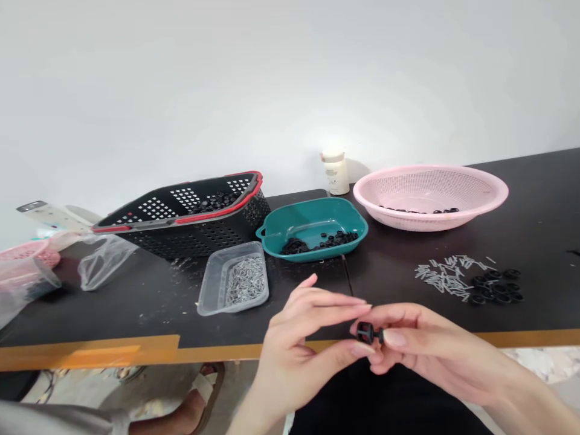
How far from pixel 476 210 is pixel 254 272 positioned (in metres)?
0.437

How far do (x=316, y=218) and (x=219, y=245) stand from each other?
0.827ft

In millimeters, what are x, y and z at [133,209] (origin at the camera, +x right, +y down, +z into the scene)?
(-407, -29, 549)

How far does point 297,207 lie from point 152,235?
1.101 ft

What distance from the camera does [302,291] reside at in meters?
0.180

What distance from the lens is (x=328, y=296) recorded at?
0.166 metres

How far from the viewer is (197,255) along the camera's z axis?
52.9 cm

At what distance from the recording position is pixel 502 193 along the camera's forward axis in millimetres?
316

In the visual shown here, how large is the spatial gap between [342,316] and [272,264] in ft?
0.992

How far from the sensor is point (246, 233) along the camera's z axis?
447 millimetres

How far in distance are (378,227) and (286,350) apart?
396 mm

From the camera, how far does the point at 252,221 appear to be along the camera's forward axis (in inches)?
17.94

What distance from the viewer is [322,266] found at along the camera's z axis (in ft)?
1.326

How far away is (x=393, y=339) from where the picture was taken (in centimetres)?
12.9

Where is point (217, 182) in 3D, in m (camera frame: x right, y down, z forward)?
(-0.207, -0.134, 0.582)

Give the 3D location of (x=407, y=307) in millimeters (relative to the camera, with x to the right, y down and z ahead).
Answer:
(110, 112, 171)

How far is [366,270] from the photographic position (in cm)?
46.4
